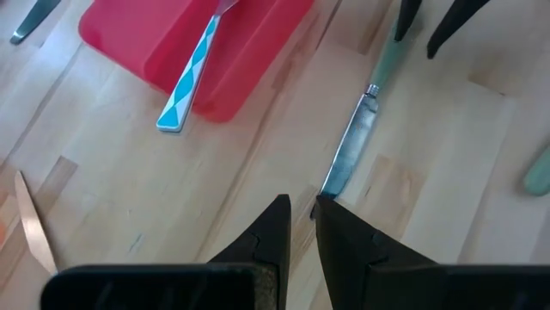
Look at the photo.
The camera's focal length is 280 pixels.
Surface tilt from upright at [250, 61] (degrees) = 3
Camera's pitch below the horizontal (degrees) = 77
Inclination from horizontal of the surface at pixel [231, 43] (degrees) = 1
